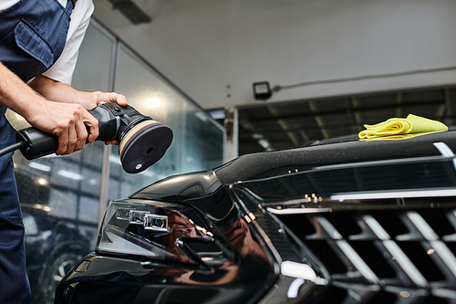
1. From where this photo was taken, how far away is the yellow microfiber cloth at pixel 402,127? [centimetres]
118.4 centimetres, roughly.
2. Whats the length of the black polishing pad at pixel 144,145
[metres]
It's about 0.146 metres long.
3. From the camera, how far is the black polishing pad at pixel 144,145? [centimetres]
I'd say 113.1 centimetres.
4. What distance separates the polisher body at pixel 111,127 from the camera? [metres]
Estimated at 1.182 metres.
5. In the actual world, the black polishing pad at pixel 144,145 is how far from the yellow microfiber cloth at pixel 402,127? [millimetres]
Best guess: 651 millimetres.
